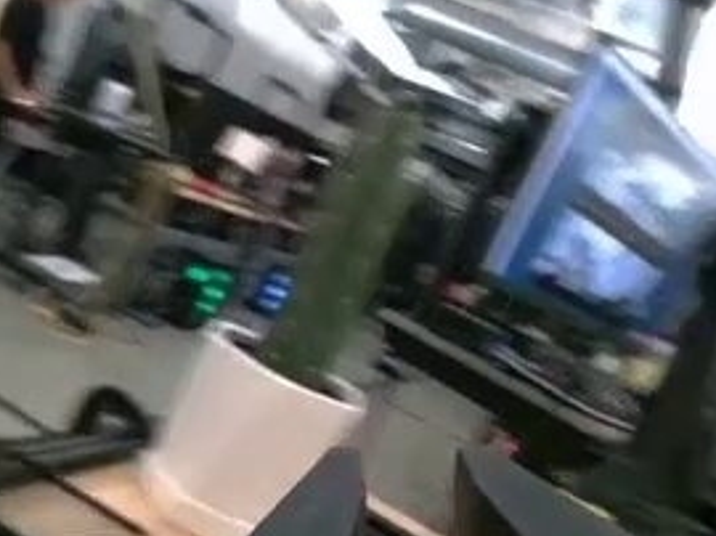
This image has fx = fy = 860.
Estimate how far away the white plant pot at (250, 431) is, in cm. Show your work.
Real size ≈ 13.4 cm
Edge pixels: (199, 534), (280, 379)
Size in pixels = √((280 - 199)² + (534 - 379)²) = 175 px
Distance from the camera = focal length · real size / size in pixels = 860 · 13.4 / 175 = 65.9 cm
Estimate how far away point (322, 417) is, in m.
0.635
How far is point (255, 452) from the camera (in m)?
0.630
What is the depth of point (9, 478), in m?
0.512
